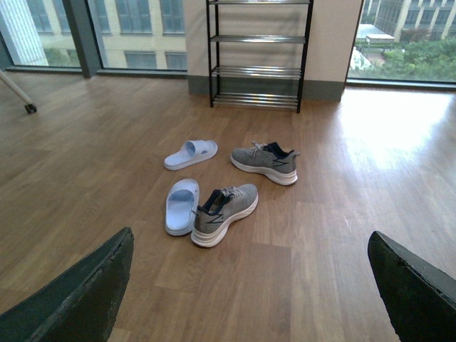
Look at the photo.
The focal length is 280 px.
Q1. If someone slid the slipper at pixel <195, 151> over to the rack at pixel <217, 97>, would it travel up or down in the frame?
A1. up

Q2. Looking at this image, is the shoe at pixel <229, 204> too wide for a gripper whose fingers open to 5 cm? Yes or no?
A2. Yes.

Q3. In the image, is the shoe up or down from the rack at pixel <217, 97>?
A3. down

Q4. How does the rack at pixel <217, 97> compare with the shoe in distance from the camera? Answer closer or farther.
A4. farther

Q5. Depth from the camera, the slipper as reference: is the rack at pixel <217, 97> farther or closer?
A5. farther

